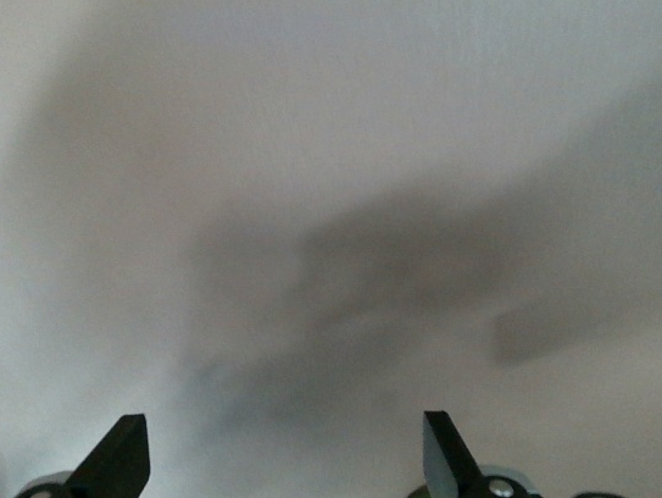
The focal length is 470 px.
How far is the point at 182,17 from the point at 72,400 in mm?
204

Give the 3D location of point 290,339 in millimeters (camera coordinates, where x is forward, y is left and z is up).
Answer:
(206, 18, -40)

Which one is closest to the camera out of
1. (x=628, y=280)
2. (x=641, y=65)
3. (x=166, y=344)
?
(x=641, y=65)

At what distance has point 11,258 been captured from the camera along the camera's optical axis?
22.8 cm

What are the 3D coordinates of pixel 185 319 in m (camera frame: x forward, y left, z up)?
(0.215, 0.067, -0.032)

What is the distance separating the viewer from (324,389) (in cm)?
21.1

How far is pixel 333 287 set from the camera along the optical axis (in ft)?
0.63

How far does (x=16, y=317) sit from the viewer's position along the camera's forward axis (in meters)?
0.24

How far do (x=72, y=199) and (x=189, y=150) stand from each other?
6.5cm

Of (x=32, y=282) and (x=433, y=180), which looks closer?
(x=433, y=180)

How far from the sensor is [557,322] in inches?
7.00

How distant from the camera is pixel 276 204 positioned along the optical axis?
0.19 meters

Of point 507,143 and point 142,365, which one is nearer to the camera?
point 507,143

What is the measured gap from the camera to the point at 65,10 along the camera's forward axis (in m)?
0.18

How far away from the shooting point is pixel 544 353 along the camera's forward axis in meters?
0.18

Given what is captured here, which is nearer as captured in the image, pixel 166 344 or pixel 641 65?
pixel 641 65

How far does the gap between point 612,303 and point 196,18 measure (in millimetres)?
181

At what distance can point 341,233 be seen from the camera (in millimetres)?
184

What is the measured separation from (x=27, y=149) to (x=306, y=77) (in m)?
0.13

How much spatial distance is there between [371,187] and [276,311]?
0.224ft

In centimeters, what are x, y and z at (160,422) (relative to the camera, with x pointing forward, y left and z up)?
(23.9, 8.8, -8.9)

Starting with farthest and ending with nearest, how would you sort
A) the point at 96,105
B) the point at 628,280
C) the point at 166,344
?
the point at 166,344, the point at 96,105, the point at 628,280

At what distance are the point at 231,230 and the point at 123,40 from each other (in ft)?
0.27
